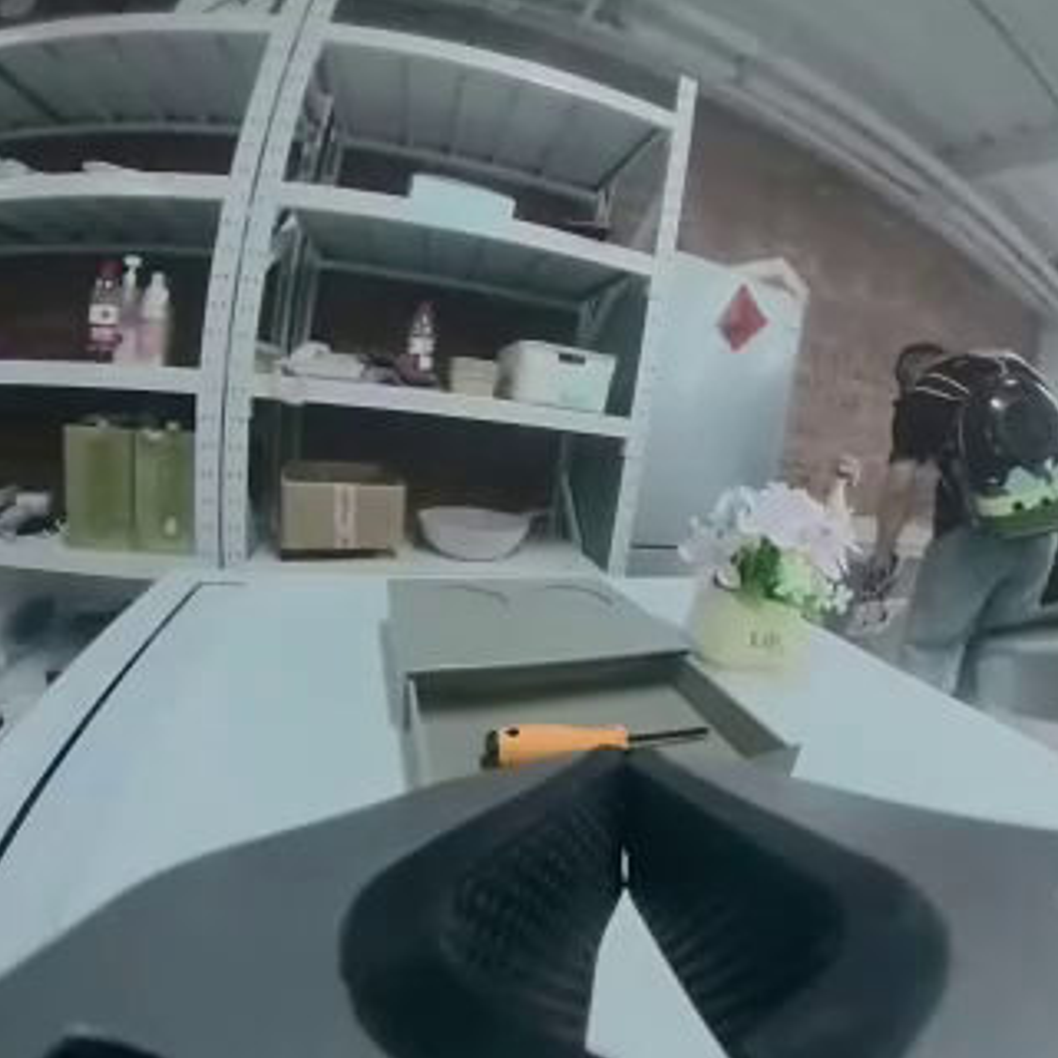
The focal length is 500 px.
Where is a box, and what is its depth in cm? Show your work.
Location: (338, 510)
Opposite edges: (282, 507), (405, 507)
Span in pixels = 405 − 282 = 123 px
True span ≈ 27.8 cm
Distance = focal length × true span ÷ span in pixels = 500 × 27.8 ÷ 123 = 113.0 cm
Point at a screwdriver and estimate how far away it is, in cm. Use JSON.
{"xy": [514, 745], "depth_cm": 29.1}
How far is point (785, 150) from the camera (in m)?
2.02
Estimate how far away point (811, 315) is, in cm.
226.5
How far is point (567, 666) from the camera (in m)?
0.37
